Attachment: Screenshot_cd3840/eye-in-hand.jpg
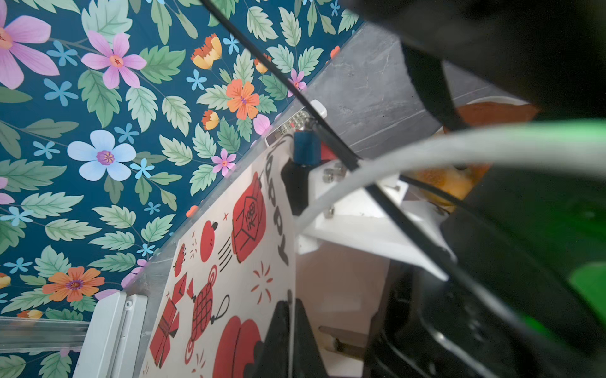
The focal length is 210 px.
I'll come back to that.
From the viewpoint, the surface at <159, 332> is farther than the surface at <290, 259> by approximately 13.4 cm.
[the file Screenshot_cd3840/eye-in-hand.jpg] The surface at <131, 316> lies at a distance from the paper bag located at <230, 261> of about 35.2 cm.
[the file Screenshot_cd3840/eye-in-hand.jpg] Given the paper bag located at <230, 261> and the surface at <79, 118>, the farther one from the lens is the surface at <79, 118>.
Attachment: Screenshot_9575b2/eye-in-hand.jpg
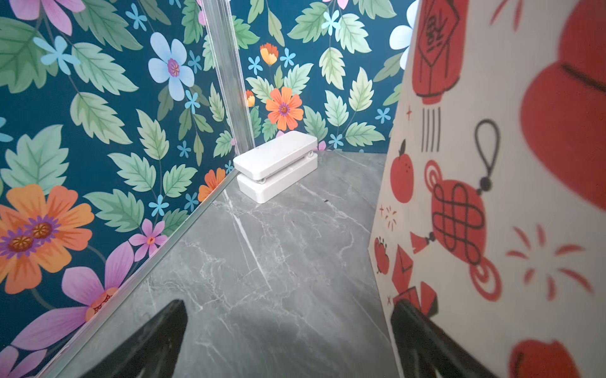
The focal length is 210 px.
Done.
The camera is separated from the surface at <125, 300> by 21.6 cm.
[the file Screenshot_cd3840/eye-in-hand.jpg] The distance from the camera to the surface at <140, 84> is 34.8 cm.
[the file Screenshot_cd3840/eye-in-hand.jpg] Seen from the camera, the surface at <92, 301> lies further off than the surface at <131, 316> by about 8.6 cm.
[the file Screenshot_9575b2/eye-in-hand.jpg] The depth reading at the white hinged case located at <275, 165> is 31.3 cm.
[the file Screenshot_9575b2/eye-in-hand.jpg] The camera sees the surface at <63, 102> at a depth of 21.6 cm.
